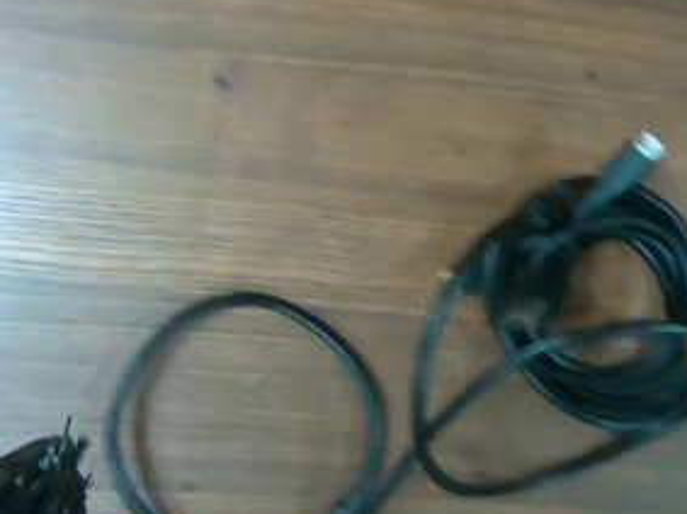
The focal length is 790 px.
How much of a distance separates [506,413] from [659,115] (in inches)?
6.16

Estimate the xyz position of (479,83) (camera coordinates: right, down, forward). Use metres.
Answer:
(0.062, -0.079, 0.352)

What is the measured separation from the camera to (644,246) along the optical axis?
32.1cm

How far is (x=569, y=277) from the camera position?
12.50 inches

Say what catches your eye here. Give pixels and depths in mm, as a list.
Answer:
- coil (612, 318): 346 mm

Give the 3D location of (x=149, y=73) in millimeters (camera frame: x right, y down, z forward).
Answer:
(-81, -79, 350)

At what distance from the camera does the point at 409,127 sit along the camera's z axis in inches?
13.78

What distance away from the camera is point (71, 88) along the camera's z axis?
13.73 inches

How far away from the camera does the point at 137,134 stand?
0.35m

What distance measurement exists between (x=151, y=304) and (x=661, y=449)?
9.12 inches

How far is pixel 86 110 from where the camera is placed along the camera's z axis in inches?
13.71

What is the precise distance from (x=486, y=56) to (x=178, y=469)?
0.727 ft

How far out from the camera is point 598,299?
13.64 inches

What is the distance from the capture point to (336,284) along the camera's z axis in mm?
346

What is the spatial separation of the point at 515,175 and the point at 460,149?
2.8 centimetres
